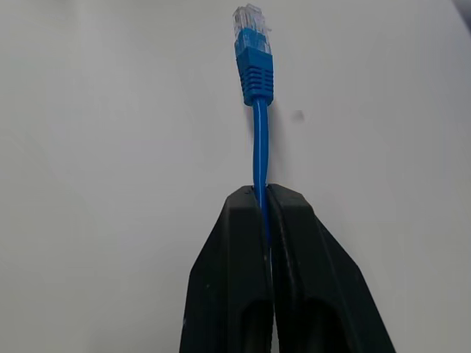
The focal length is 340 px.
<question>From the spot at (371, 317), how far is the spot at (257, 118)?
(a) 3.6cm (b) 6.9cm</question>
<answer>(b)</answer>
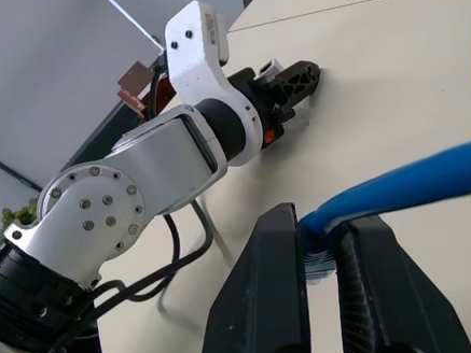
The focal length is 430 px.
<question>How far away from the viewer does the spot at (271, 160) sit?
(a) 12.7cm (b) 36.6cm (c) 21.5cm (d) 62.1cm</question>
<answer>(b)</answer>
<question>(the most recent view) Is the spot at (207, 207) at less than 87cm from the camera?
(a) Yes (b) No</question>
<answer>(a)</answer>
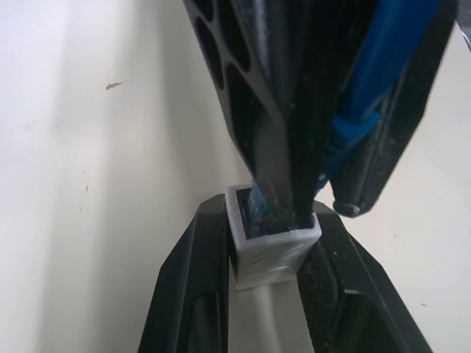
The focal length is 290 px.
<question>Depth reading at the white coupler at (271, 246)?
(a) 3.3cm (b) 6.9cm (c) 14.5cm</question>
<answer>(b)</answer>
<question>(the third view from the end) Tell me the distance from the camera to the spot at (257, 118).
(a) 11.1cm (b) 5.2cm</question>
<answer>(a)</answer>
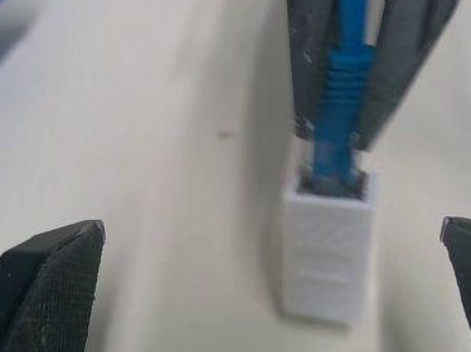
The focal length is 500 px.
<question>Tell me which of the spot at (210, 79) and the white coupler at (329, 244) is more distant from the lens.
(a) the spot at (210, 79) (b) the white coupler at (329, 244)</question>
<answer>(a)</answer>
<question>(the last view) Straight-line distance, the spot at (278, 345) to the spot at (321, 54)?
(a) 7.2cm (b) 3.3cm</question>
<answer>(a)</answer>
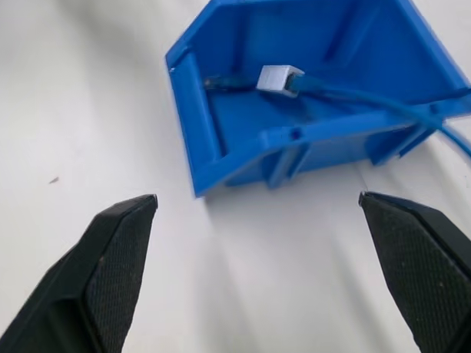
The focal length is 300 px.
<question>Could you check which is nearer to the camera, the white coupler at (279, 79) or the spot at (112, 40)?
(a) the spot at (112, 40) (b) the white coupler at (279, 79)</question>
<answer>(b)</answer>
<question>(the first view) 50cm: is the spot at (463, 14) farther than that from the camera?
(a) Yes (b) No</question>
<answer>(b)</answer>
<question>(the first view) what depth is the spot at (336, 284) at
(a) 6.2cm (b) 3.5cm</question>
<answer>(a)</answer>
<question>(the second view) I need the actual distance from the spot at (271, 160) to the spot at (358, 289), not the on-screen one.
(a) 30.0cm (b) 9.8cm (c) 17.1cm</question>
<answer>(a)</answer>
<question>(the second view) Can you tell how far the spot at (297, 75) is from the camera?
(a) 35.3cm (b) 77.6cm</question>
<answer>(a)</answer>
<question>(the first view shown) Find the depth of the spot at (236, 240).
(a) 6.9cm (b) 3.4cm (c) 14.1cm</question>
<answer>(a)</answer>
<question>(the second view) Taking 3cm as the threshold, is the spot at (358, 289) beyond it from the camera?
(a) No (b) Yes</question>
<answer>(b)</answer>
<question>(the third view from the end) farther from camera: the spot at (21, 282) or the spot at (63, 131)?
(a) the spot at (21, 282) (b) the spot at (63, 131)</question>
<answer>(b)</answer>
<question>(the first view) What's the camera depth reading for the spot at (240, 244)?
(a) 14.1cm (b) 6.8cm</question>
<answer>(b)</answer>
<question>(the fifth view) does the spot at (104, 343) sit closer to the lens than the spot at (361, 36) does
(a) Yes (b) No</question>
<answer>(a)</answer>
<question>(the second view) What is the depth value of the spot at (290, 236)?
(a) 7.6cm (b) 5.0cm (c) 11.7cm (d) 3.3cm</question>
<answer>(a)</answer>
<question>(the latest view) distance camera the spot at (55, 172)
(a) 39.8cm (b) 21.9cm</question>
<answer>(b)</answer>
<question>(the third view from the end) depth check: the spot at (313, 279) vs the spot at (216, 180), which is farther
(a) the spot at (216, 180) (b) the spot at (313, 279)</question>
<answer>(a)</answer>
